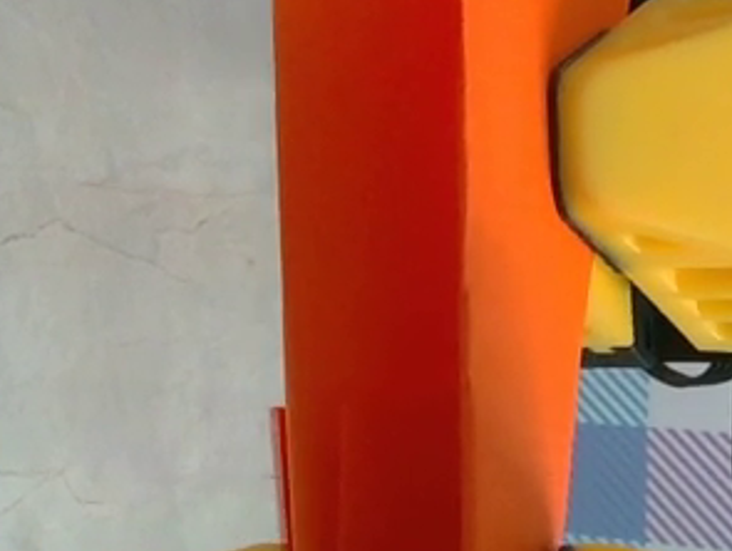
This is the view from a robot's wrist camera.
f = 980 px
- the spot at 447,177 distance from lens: 7.5 centimeters.
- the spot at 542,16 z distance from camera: 9.2 centimeters.
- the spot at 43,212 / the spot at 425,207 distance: 27.7 centimeters.
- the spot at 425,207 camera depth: 7.4 centimeters.
